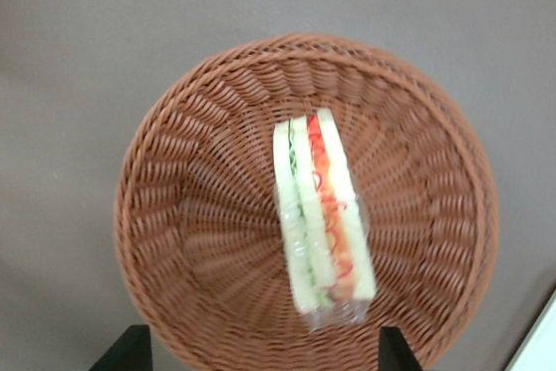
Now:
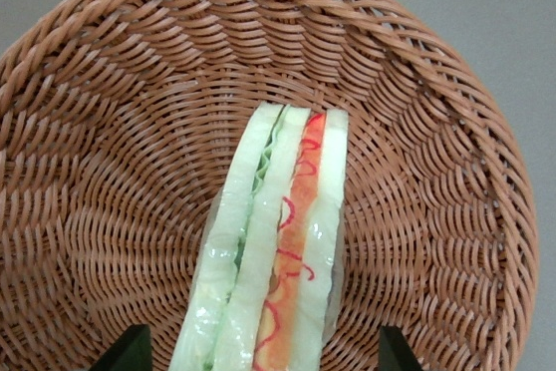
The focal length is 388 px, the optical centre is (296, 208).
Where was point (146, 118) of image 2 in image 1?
[208, 164]
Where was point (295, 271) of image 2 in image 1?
[335, 207]
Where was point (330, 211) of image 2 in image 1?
[342, 168]
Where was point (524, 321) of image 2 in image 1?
[490, 187]
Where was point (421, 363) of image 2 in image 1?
[445, 246]
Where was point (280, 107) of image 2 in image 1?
[287, 122]
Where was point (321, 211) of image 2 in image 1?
[336, 170]
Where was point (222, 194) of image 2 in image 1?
[278, 185]
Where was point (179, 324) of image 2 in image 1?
[279, 287]
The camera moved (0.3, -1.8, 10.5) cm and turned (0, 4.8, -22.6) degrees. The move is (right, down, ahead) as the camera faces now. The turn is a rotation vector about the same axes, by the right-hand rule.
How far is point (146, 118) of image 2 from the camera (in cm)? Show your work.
In image 1: (208, 164)
Lens distortion: small
Without the rotation = (208, 164) rotated by (0, -4.8, 22.6) degrees = (198, 126)
Disparity in x = 198 - 146 = 52 px
Pixels from centre = 198 - 296 = -98 px
Depth = (focal length × move right - pixels from centre × move ahead) / disparity = (388 × 0.3 - (-98) × 10.5) / 52 = (116.4 - (-1029)) / 52 = 1145.4 / 52 = 22.0 cm
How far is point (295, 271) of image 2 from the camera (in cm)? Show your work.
In image 1: (335, 207)
Lens distortion: small
Without the rotation = (335, 207) rotated by (0, -4.8, 22.6) degrees = (301, 216)
Disparity in y = 216 - 271 = -55 px
Pixels from centre = 216 - 208 = 8 px
Depth = (focal length × move down - pixels from centre × move ahead) / disparity = (388 × (-1.8) - 8 × 10.5) / (-55) = (-698.4 - 84) / (-55) = -782.4 / (-55) = 14.2 cm
